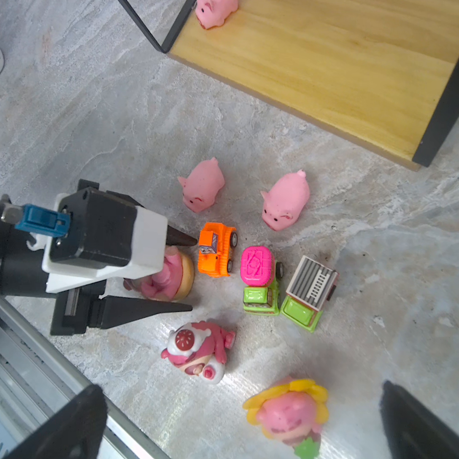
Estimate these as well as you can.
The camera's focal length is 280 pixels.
**I'd like to know the width of the orange mini car @ (219,236).
A: 3 cm B: 6 cm**
A: 3 cm

**Based on this photo, what's the distance between the orange mini car @ (219,236) and the pink-and-green mini car @ (261,269)?
A: 5 cm B: 2 cm**
A: 5 cm

**what depth is the orange mini car @ (219,236) at
A: 24 cm B: 10 cm C: 6 cm D: 16 cm**
A: 24 cm

**How much distance separates the camera from the pink-and-green mini car @ (261,269)?
A: 10 cm B: 21 cm**
B: 21 cm

